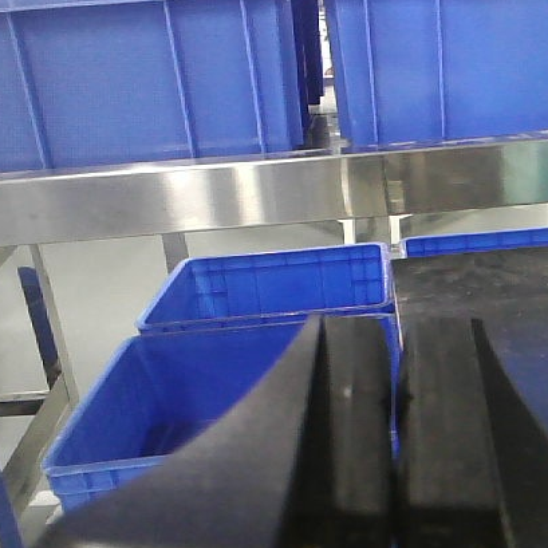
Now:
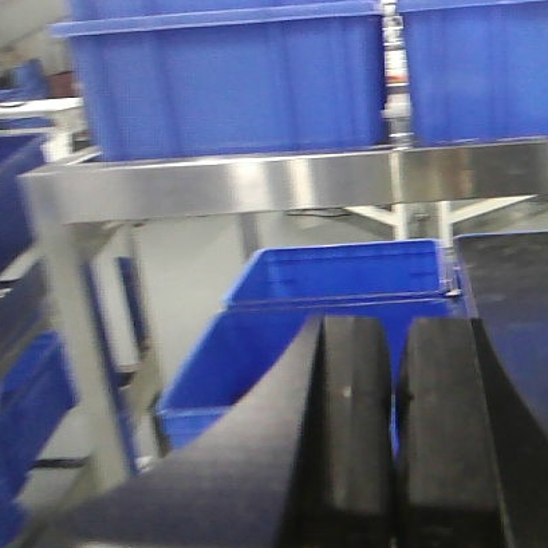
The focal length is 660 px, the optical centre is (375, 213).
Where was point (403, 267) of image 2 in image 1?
[346, 276]
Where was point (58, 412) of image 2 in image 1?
out of view
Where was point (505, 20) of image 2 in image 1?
[447, 0]
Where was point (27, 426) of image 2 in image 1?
out of view
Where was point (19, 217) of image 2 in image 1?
out of view
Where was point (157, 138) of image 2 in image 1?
[25, 145]
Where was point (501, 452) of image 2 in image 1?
on the gripper
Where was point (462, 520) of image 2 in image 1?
on the gripper
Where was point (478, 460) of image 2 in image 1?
on the gripper
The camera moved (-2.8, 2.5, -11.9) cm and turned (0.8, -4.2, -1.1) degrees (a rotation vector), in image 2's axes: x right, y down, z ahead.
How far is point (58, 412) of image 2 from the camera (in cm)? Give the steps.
Match in image 1: out of view, so can't triangulate
Depth by eye ≈ 139.5 cm
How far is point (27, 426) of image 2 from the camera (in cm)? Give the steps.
Match in image 1: out of view, so can't triangulate
Depth by eye ≈ 127.8 cm
